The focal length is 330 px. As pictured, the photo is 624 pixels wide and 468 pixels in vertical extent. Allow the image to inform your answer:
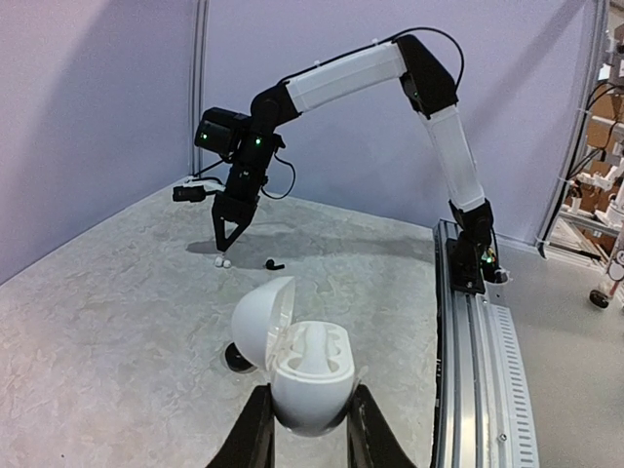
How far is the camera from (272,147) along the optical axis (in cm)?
50.1

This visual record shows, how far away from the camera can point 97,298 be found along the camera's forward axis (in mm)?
437

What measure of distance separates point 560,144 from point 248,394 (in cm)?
84.6

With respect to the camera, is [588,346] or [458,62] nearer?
[588,346]

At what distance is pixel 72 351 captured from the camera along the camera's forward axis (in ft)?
1.12

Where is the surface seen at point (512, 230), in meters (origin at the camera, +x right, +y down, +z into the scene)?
(0.536, 0.003, 0.767)

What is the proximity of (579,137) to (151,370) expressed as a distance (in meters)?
0.97

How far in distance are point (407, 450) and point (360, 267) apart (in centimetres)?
35.3

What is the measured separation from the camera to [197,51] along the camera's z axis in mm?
821

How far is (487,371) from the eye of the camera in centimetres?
39.1

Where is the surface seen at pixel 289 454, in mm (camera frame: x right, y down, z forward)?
(-20, 227, 282)

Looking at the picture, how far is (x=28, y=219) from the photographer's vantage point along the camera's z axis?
47.1cm

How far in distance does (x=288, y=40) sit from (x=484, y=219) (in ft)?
2.07

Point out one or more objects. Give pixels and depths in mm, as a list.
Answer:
- case [310, 366]: 83 mm

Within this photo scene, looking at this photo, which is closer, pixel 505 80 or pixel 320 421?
pixel 320 421

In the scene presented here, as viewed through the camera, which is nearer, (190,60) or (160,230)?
(160,230)

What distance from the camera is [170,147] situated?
85.7 centimetres

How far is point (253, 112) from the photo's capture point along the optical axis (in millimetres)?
459
